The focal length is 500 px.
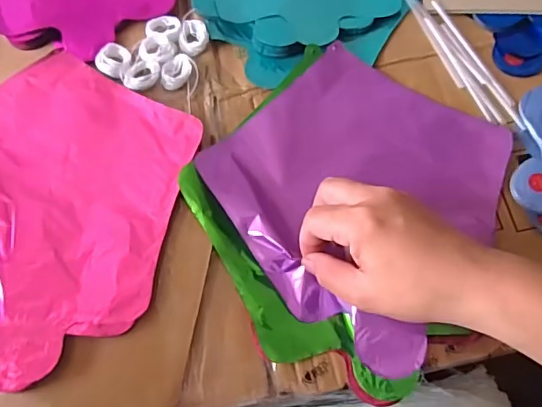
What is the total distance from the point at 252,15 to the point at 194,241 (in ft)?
0.69

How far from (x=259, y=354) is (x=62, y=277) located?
6.02 inches

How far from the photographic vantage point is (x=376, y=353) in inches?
12.50

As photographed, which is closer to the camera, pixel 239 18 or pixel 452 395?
pixel 239 18

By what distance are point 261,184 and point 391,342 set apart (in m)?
0.14

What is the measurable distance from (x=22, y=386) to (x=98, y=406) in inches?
2.04

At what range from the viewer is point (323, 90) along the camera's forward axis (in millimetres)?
412

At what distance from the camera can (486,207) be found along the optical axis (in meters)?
0.39

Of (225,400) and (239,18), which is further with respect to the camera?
(239,18)

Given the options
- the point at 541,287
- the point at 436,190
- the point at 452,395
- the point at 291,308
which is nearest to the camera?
the point at 541,287

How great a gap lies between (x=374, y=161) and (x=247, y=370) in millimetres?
182

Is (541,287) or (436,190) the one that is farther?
(436,190)

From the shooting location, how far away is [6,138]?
413 mm

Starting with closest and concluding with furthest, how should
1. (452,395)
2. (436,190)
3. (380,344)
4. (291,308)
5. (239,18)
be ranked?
(380,344) < (291,308) < (436,190) < (239,18) < (452,395)

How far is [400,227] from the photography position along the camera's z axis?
11.19 inches

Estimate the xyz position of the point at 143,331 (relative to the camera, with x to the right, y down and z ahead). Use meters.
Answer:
(-0.090, 0.091, 0.354)

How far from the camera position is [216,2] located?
0.46 m

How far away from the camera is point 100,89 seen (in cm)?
42.3

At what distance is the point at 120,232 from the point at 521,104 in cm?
33.7

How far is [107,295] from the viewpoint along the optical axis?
1.175 feet

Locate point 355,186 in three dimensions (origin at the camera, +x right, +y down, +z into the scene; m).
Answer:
(0.053, -0.011, 0.315)

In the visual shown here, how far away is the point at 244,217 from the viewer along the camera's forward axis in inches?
14.16

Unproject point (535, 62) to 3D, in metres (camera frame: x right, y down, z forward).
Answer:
(0.225, -0.120, 0.426)
